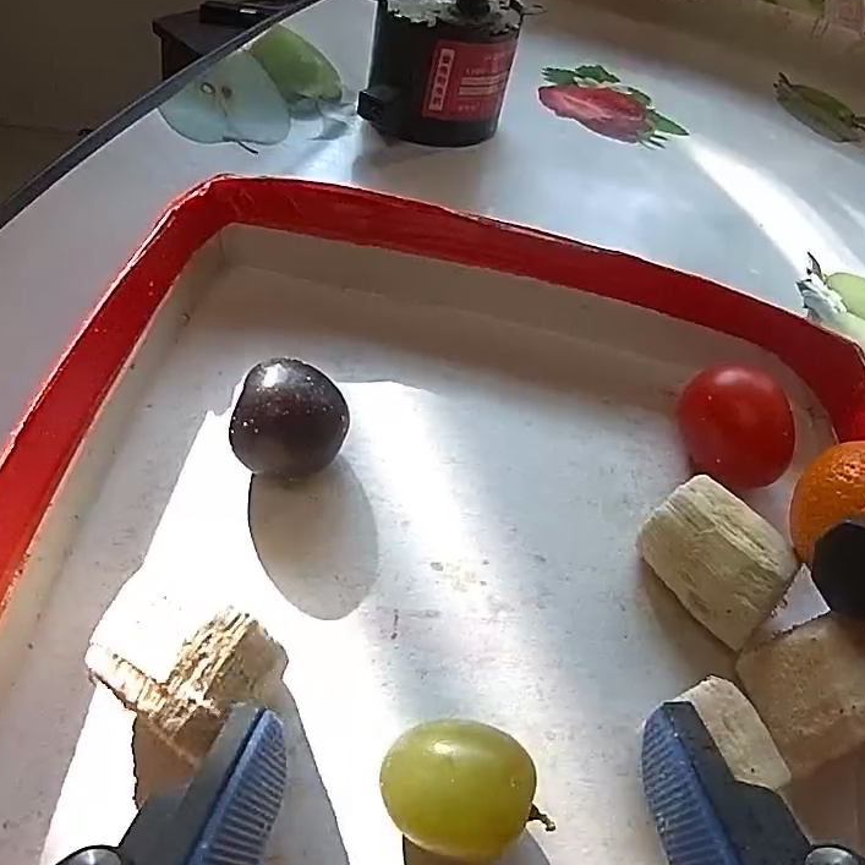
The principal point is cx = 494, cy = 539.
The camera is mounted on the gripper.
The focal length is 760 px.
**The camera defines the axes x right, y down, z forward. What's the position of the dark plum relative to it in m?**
[-0.037, -0.022, 0.159]

